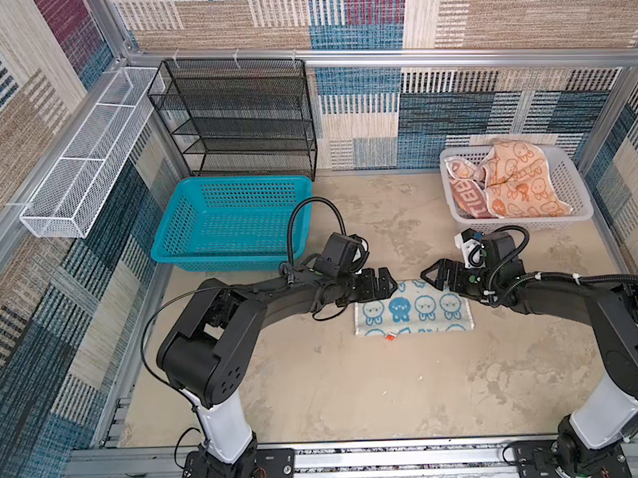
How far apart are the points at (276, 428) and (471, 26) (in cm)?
94.6
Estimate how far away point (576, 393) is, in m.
0.834
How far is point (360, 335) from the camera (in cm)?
89.3
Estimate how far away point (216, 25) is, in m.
0.908
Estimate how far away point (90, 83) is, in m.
0.854
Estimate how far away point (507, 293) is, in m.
0.708
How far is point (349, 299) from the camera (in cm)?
83.9
